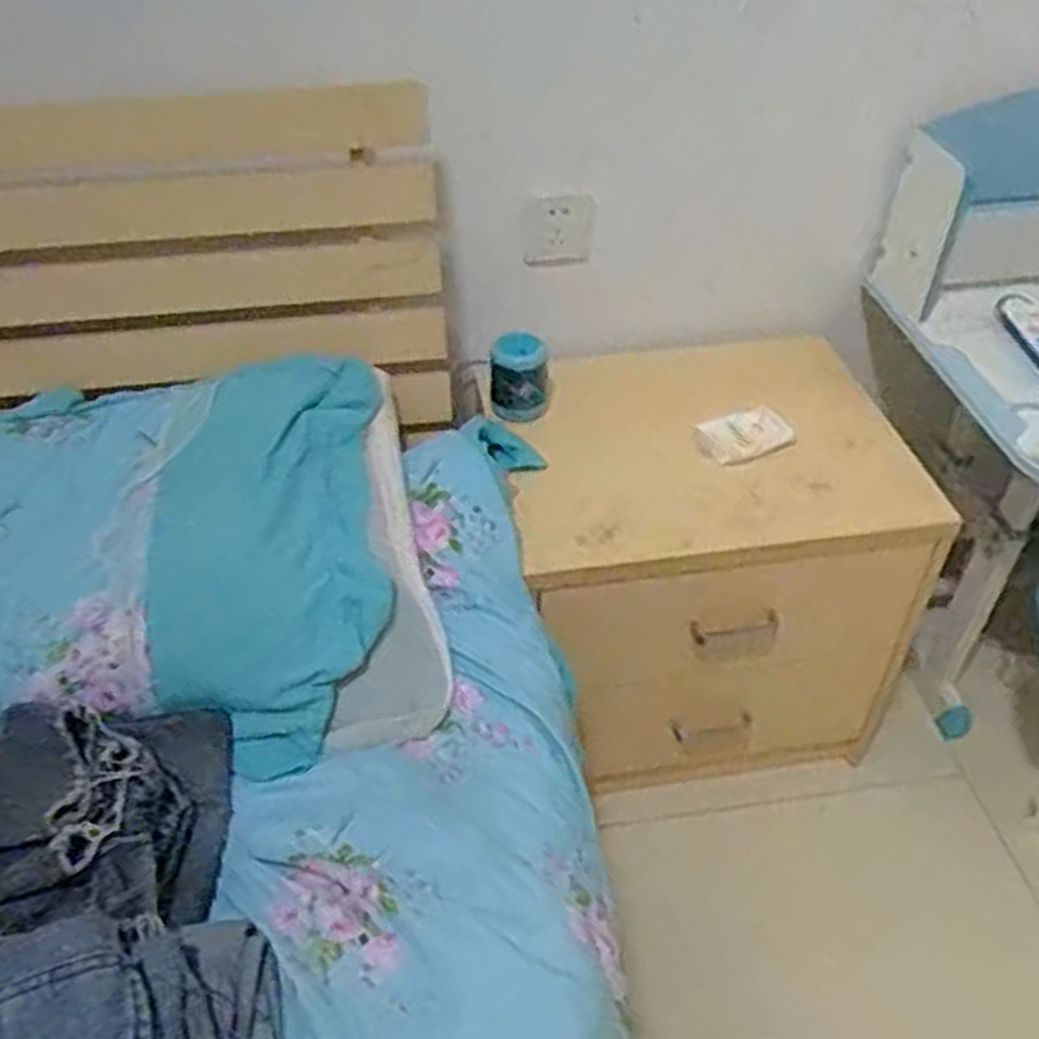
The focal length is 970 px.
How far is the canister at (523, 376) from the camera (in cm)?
115.3
